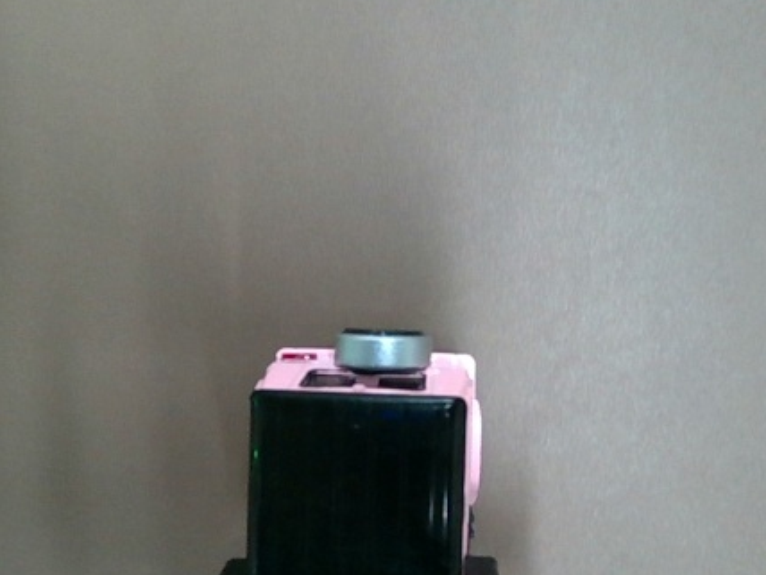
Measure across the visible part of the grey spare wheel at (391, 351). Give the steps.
Real size ≈ 2.0 cm
Endpoints: (337, 351), (430, 351)
Apparent size = 430 − 337 = 93 px
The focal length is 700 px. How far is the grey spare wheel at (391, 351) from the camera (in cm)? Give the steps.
Depth = focal length × real size / apparent size = 700 × 2.0 / 93 = 15.1 cm
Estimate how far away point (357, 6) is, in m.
0.18
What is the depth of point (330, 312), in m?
0.18
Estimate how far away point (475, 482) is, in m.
0.16
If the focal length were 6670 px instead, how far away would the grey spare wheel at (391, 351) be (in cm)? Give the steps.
Depth = focal length × real size / apparent size = 6670 × 2.0 / 93 = 143.4 cm
